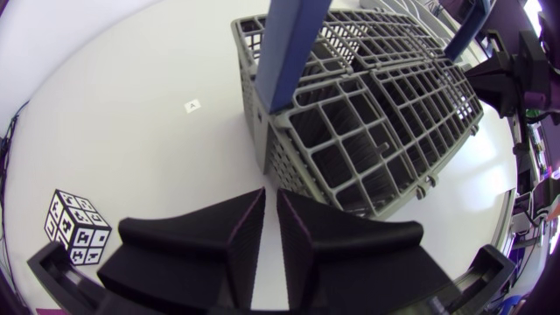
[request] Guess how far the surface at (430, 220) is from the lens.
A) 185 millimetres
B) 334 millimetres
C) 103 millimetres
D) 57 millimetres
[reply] A) 185 millimetres
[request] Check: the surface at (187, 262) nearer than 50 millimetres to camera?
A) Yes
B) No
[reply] A) Yes
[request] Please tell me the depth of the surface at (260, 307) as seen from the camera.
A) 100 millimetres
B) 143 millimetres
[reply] B) 143 millimetres
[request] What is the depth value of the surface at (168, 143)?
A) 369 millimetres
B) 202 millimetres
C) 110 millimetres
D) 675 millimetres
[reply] B) 202 millimetres
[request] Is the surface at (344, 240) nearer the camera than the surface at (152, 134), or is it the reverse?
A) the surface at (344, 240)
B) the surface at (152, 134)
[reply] A) the surface at (344, 240)
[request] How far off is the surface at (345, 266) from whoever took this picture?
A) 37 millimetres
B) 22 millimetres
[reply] A) 37 millimetres
